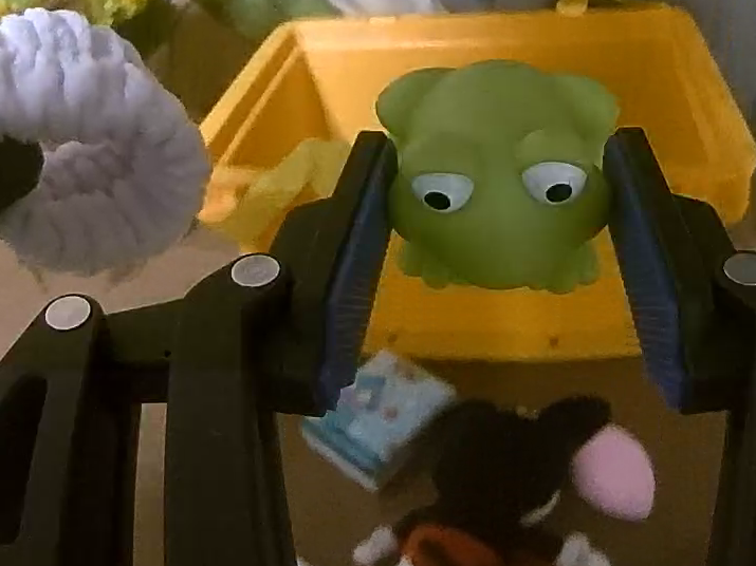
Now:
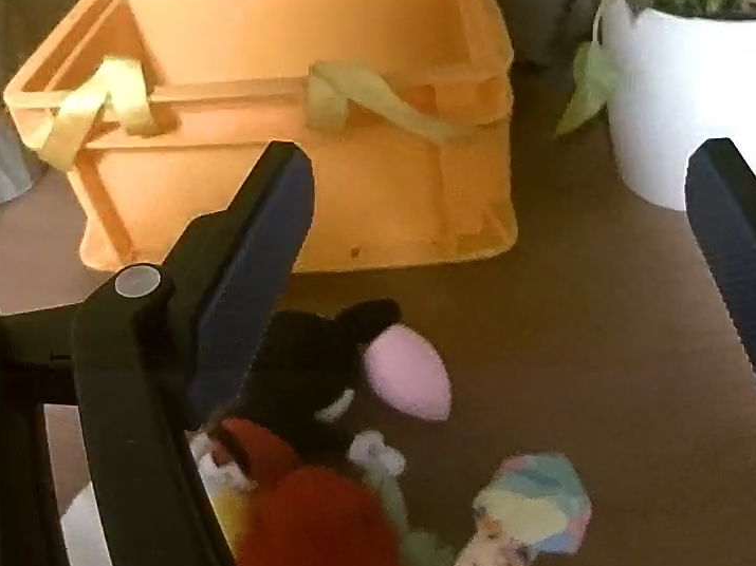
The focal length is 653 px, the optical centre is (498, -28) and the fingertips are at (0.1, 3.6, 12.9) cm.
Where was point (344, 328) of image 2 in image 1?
[549, 426]
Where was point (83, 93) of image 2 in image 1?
[276, 174]
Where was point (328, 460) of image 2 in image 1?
out of view
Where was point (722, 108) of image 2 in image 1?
out of view
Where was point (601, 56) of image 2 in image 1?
out of view
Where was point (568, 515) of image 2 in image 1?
out of view
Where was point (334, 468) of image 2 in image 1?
out of view
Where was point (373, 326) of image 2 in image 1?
[585, 428]
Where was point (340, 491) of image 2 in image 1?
out of view
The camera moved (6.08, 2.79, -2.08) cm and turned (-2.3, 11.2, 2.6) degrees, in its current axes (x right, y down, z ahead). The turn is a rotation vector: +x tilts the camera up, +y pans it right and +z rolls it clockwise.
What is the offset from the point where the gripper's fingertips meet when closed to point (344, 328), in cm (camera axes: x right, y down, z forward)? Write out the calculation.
Match in image 1: (549, 426)
Lens distortion: too large to triangulate
Depth ≈ 27.9 cm
Right of the camera ≈ -7.5 cm
Down from the camera ≈ 17.5 cm
From the fingertips = (right, down, depth) - fingertips = (-7.5, 17.5, 27.9) - (0.1, 3.6, 12.9) = (-7.6, 13.9, 15.0) cm
Would the fingertips close on that exact spot? no
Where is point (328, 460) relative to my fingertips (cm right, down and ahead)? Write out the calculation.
Match in image 1: out of view, so can't triangulate
Depth ≈ 21.5 cm
Right of the camera ≈ -7.3 cm
Down from the camera ≈ 21.0 cm
From the fingertips = (right, down, depth) - fingertips = (-7.3, 21.0, 21.5) - (0.1, 3.6, 12.9) = (-7.4, 17.4, 8.6) cm
Would the fingertips close on that exact spot? no
